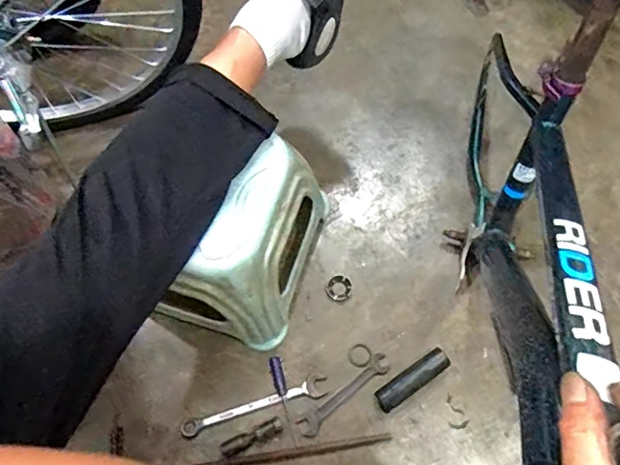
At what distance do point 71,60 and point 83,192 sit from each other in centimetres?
56.0

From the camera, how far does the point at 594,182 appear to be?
85.5 centimetres

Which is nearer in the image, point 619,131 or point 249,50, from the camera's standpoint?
point 249,50

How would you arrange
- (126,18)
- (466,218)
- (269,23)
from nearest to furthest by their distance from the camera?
(269,23) → (126,18) → (466,218)

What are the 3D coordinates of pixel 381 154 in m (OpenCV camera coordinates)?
(0.126, -0.139, 0.922)

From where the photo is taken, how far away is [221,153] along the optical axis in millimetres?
630

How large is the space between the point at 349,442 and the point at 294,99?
1.945 ft

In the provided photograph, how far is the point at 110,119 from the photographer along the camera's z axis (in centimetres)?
94.5

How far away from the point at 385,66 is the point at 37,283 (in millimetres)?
747

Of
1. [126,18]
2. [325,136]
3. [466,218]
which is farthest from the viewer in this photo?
[325,136]

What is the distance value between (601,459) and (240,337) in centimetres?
56.5

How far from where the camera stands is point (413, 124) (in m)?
0.95

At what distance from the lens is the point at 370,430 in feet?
2.39

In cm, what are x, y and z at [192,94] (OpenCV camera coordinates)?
(-14.2, -16.7, 62.8)

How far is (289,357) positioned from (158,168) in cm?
35.0

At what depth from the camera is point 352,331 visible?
2.582 ft

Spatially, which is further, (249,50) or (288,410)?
(288,410)

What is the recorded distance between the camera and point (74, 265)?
0.52 metres

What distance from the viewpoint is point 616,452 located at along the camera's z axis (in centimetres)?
26.0

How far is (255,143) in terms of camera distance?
652 mm

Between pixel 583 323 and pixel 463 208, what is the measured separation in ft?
1.62

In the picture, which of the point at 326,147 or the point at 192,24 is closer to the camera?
the point at 192,24

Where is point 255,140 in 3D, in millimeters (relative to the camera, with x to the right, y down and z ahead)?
(-68, -116, 652)
